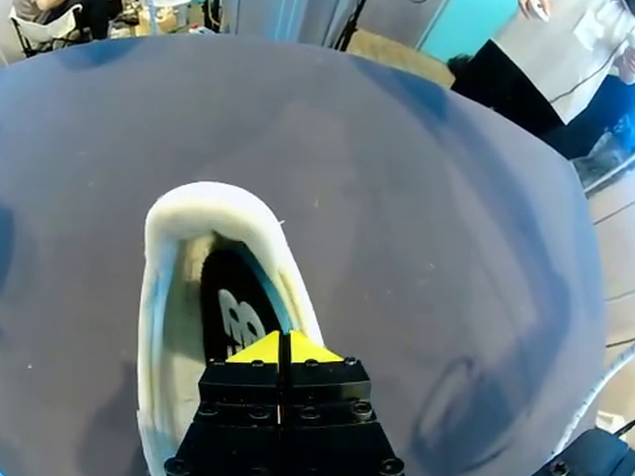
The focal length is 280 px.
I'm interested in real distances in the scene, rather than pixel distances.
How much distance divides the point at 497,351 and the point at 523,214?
0.196 meters

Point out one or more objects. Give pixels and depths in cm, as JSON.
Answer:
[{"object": "shoe", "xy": [164, 338], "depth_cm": 9.9}, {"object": "dark insole", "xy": [226, 305], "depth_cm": 12.0}]

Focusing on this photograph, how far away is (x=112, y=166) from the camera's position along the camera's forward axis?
0.593ft

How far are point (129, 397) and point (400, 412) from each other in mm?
203

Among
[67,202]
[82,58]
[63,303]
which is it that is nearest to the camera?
[63,303]

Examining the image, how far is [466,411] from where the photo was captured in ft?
0.645

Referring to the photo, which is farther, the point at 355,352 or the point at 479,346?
the point at 479,346

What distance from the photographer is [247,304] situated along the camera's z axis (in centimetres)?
11.6

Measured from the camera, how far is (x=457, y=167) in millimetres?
288

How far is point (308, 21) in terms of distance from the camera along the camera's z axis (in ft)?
1.598

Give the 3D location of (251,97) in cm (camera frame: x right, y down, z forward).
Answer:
(-6.3, -13.9, 24.1)

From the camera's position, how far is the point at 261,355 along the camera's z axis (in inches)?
3.51

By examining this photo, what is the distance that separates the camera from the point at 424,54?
1882 millimetres

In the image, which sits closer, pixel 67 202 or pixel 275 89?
pixel 67 202

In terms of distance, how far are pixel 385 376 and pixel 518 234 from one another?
25.6 cm

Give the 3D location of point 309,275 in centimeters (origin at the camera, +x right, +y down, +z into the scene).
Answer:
(-0.5, 2.8, 20.0)

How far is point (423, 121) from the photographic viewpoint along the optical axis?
0.298 metres

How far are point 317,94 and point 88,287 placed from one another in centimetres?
28.0
